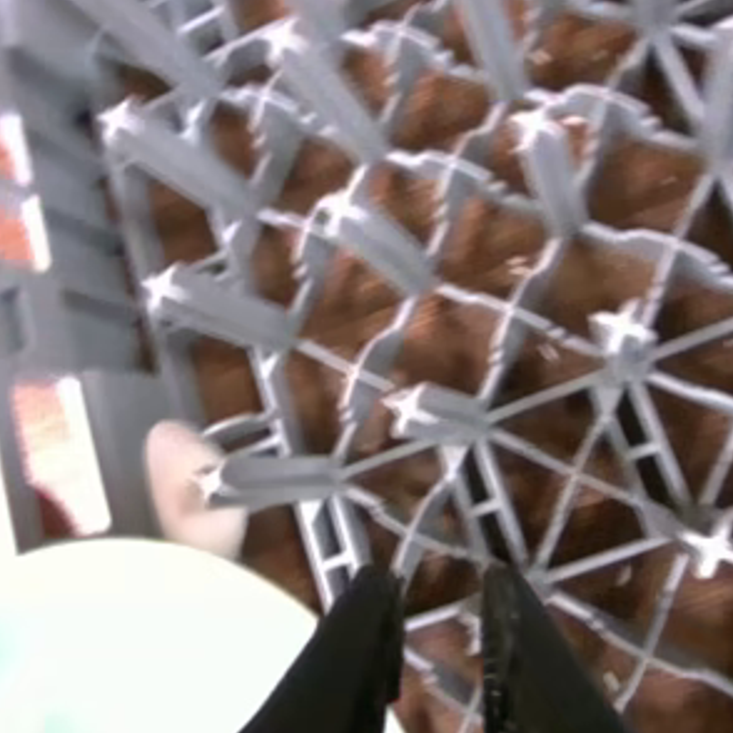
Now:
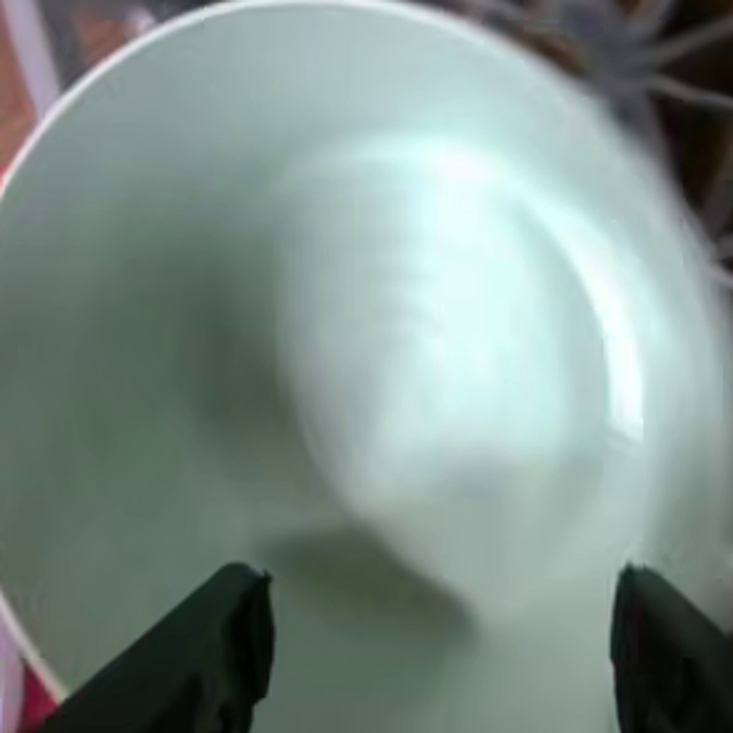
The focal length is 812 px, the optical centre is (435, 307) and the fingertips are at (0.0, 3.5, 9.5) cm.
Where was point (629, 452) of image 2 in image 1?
out of view
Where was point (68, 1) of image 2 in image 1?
[11, 377]
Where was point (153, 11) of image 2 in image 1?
[78, 376]
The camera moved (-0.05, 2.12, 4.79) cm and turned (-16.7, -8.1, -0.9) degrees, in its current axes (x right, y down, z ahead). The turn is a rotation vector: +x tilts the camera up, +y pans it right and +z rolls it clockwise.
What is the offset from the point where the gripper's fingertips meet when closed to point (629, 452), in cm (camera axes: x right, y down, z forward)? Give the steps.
Match in image 1: out of view, so can't triangulate
Depth ≈ 13.6 cm
Right of the camera = (x − centre x) × depth / focal length = (629 − 435) × 13.6 / 812 = 3.2 cm
Down from the camera = (y − centre y) × depth / focal length = (452 − 307) × 13.6 / 812 = 2.4 cm
Offset = (right, down, depth) − fingertips = (3.2, 2.4, 13.6) − (0.0, 3.5, 9.5) = (3.2, -1.1, 4.1) cm
Between the fingers? no
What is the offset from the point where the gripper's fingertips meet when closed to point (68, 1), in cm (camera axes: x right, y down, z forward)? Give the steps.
Match in image 1: (11, 377)
Lens distortion: small
Corrected for the turn = (11, 377) rotated by (16.7, 8.1, 0.9) degrees = (143, 135)
Shift in y = 135 − 1 = 134 px
Pixels from centre = 135 − 307 = -172 px
Depth = (focal length × move down − pixels from centre × move ahead) / shift = (812 × 2.12 − (-172) × 4.79) / 134 = (1721.44 − (-823.88)) / 134 = 2545.32 / 134 = 19.0 cm
Right of the camera = (x − centre x) × depth / focal length = (68 − 435) × 19.0 / 812 = -8.6 cm
Down from the camera = (y − centre y) × depth / focal length = (1 − 307) × 19.0 / 812 = -7.2 cm
Offset = (right, down, depth) − fingertips = (-8.6, -7.2, 19.0) − (0.0, 3.5, 9.5) = (-8.6, -10.7, 9.5) cm
Between the fingers? no
